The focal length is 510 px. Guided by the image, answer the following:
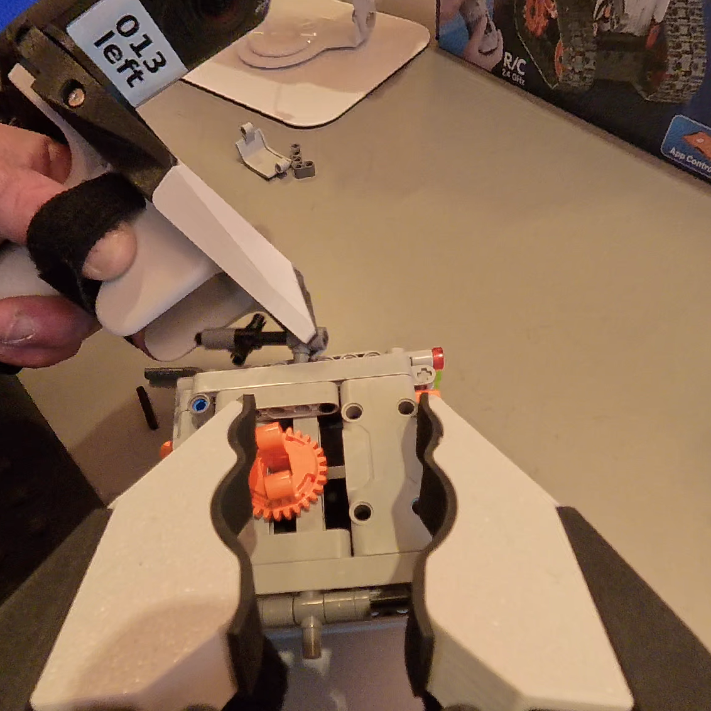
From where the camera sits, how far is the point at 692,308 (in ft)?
0.986

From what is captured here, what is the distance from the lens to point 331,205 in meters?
0.383

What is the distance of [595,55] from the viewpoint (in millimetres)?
382

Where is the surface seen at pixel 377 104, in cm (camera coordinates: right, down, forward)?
(1.6, -19.3, 45.4)

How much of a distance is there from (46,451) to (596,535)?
27.1cm

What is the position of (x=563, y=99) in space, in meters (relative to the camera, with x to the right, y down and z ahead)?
(0.150, -0.178, 0.418)

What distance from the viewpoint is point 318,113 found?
448 mm

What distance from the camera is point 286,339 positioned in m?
0.168

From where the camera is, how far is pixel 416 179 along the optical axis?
0.392 metres

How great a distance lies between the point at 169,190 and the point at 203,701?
144mm

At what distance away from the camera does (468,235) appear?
35.3cm

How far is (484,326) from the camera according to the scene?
305 millimetres

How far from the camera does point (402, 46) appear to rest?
49.5cm

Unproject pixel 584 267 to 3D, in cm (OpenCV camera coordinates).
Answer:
(13.7, -4.7, 32.7)

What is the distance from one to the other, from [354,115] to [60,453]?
341 millimetres
